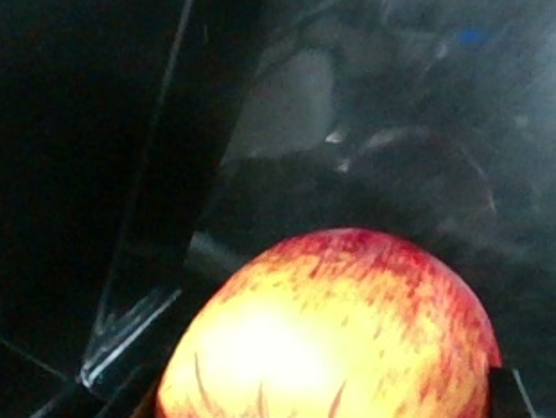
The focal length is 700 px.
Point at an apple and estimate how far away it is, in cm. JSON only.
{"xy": [323, 400], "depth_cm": 11.6}
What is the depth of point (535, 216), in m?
0.215
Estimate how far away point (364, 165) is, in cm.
22.1
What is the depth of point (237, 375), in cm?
12.1
